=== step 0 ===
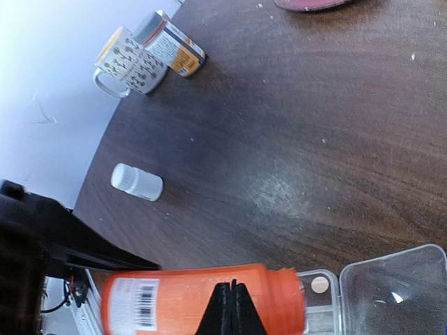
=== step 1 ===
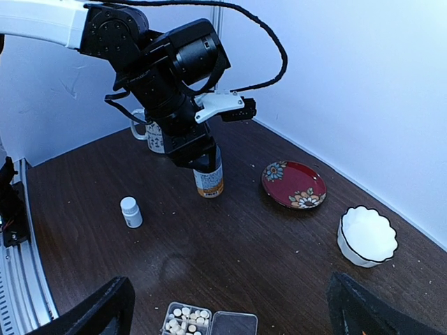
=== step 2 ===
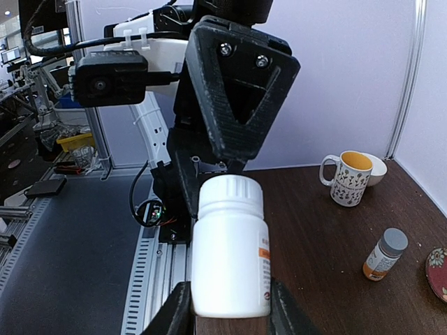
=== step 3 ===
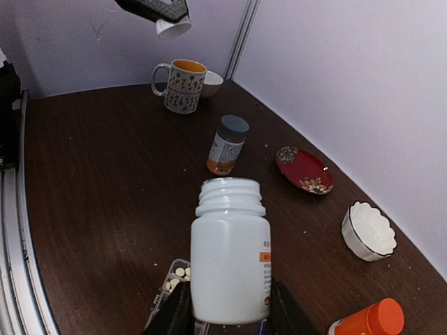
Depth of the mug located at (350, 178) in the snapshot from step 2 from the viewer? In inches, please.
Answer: 19.7
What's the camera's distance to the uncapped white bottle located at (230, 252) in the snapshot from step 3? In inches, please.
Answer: 3.1
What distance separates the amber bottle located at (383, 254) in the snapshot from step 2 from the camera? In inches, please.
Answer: 13.0
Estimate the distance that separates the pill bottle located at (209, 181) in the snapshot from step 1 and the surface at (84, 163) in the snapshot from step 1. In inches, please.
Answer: 14.6
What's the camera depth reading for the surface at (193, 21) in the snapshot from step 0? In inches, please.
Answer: 17.6
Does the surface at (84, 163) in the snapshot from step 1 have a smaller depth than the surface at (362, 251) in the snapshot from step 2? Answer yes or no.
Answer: No.
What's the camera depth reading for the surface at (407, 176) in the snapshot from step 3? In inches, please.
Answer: 19.4
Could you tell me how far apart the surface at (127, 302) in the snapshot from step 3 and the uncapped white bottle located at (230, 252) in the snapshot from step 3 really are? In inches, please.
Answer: 9.5
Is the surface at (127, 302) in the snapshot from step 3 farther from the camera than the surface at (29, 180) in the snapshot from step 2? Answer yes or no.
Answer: No.
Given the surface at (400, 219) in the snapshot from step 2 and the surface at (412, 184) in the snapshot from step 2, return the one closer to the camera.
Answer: surface at (400, 219) in the snapshot from step 2
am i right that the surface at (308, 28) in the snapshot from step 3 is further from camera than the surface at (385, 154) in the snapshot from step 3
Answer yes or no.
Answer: Yes.
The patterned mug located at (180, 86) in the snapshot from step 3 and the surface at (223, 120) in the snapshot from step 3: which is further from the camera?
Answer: patterned mug located at (180, 86) in the snapshot from step 3
